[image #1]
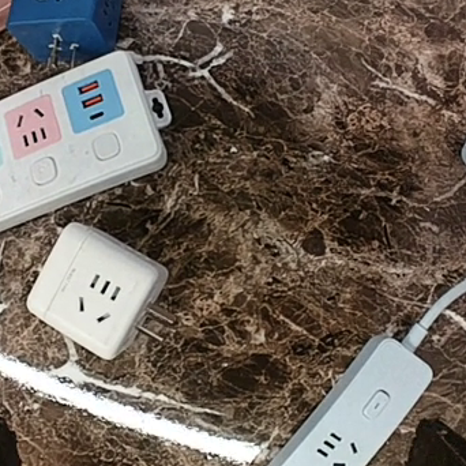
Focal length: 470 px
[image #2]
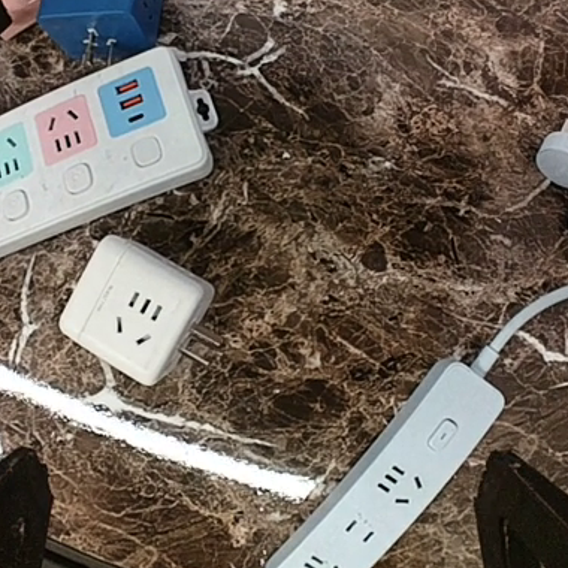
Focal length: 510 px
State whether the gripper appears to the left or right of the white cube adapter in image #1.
right
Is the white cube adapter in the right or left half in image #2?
left
